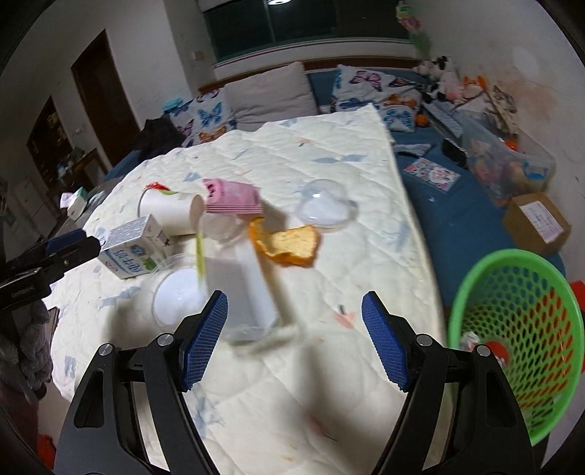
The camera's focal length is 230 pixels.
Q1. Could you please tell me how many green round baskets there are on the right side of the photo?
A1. There is one green round basket.

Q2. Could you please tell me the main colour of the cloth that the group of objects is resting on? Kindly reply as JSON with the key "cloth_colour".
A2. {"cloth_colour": "white"}

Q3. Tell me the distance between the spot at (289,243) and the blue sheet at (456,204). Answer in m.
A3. 0.700 metres

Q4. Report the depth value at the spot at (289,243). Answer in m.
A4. 0.243 metres

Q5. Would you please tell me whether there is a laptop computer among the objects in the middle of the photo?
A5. No, there isn't.

